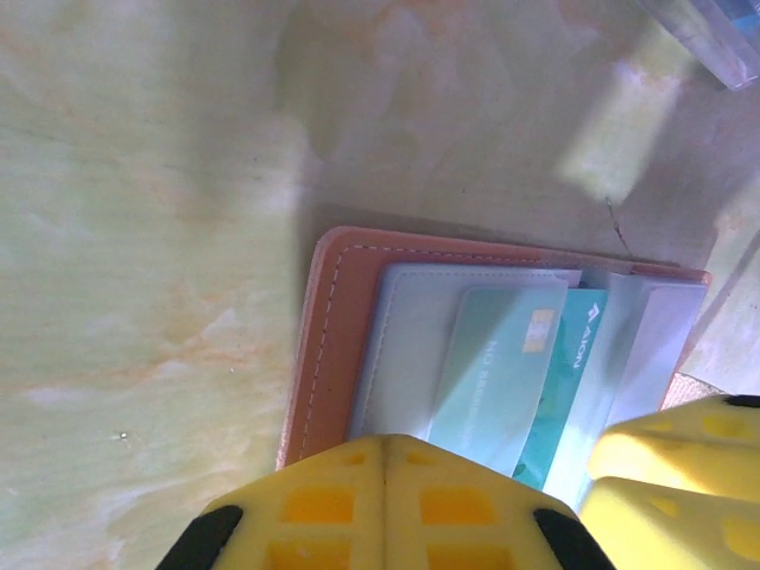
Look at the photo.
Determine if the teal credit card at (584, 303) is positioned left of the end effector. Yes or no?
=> No
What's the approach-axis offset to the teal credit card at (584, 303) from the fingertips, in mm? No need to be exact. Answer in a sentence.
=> Ignoring sideways offset, the teal credit card at (584, 303) is ahead of the fingertips along the tool axis by 36 mm.
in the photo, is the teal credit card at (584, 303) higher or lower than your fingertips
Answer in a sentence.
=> The teal credit card at (584, 303) is higher in the photo.
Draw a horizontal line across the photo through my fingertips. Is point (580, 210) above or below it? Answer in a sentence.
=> In the photo, point (580, 210) is above the fingertips.
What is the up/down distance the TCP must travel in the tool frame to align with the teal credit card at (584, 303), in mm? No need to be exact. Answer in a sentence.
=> In the wrist view, the vertical jog that puts the tool tip in line with the teal credit card at (584, 303) is 9 mm up.
